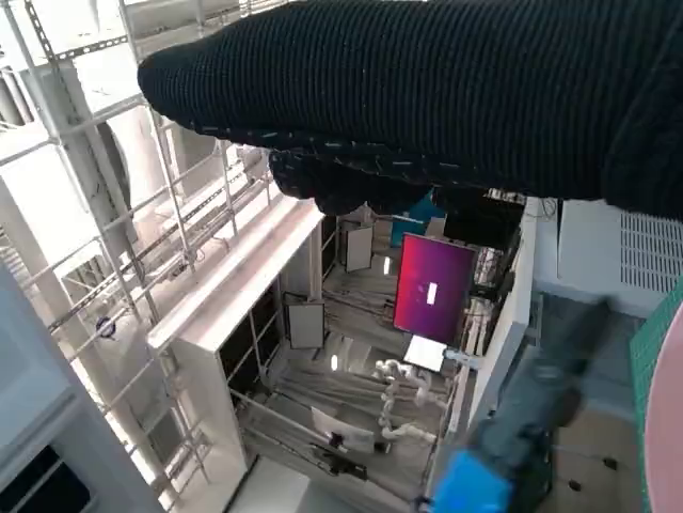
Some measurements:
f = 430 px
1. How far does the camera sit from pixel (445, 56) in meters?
0.085
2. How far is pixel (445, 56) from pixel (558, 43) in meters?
0.020
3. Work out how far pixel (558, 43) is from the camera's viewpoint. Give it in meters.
0.077
